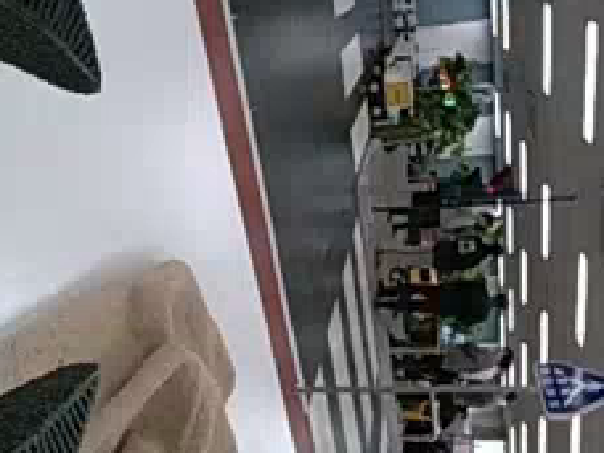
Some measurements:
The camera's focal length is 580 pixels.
Input: From where this photo was taken, how far away is point (221, 49)?
Output: 2.91 m
Input: How far is point (329, 419) from where the picture was taken?
Output: 5.03 m
Input: Point (592, 226) or the towel @ (165, 401): which one is nearer the camera?
Output: the towel @ (165, 401)
Input: I need to know which of point (258, 210) and point (520, 223) is farther from the camera.
Output: point (520, 223)
Input: How far are point (173, 133) and the towel @ (165, 401) from each other?
Output: 0.23 m
